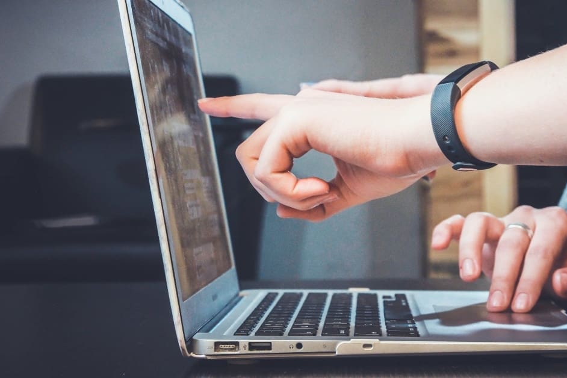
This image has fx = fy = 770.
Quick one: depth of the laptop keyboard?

46.6 cm

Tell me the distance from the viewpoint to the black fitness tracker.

43.1 cm

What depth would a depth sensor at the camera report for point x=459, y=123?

43.8 cm

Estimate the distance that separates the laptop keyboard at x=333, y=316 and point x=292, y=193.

7.9 cm

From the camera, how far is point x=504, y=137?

42.3 cm

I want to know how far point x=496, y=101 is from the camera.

42.3 cm

